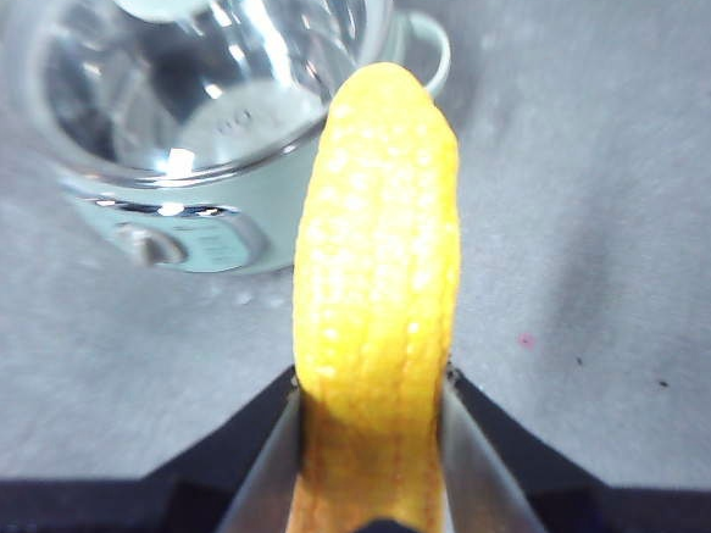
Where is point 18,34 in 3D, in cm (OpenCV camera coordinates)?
(-21.2, -14.7, 35.8)

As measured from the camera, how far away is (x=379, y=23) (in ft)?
1.023

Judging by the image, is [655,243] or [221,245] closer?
[221,245]

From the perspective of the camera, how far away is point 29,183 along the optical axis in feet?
1.556

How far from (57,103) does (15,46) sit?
0.043m

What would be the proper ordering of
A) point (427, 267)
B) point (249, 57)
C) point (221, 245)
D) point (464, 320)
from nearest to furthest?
point (427, 267) < point (221, 245) < point (464, 320) < point (249, 57)

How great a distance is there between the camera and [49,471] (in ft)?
1.234

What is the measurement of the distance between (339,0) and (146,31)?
0.505 ft

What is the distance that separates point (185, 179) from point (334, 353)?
21.0 centimetres

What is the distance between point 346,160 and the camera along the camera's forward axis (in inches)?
4.37

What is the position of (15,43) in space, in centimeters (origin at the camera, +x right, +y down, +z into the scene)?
(-21.3, -14.0, 35.4)

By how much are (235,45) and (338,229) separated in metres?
0.382

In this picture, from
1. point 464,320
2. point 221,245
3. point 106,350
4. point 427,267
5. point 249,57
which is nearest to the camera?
point 427,267

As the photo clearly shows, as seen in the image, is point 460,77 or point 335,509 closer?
point 335,509

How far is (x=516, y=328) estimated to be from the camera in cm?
37.3

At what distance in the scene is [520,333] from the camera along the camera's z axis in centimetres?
37.1

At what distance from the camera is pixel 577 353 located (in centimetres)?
36.0

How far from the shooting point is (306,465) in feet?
0.384

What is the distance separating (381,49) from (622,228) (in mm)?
218

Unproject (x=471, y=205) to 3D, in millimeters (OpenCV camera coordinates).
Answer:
(88, -46, 415)

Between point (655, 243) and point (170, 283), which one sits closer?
point (655, 243)

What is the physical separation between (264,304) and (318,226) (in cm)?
30.4

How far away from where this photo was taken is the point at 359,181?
0.110 m
